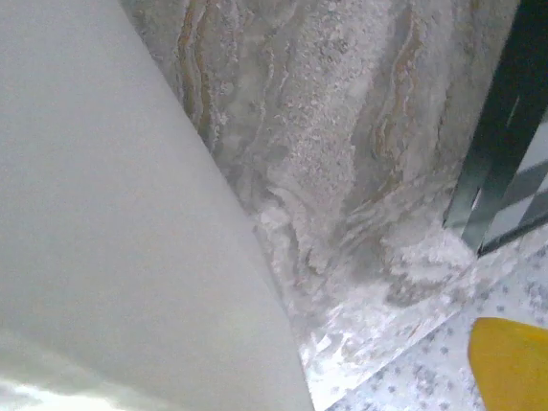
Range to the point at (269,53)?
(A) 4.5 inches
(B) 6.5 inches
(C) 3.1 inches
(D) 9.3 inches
B
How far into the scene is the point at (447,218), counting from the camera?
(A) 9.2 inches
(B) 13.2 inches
B
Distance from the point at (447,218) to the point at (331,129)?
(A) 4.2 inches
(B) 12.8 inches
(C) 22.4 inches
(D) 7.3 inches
D
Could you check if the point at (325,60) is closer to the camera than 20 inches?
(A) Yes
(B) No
A
